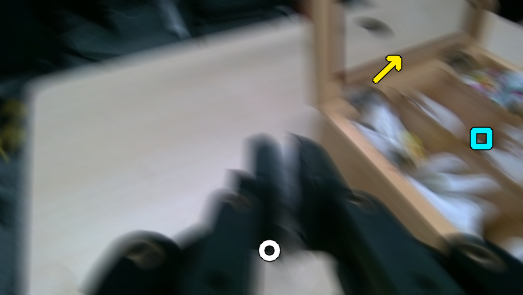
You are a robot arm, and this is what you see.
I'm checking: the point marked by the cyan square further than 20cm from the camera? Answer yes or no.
yes
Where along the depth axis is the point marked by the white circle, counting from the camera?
8.5cm
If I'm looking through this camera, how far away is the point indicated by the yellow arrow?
26.3cm
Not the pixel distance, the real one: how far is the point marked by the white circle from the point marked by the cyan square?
25.1cm
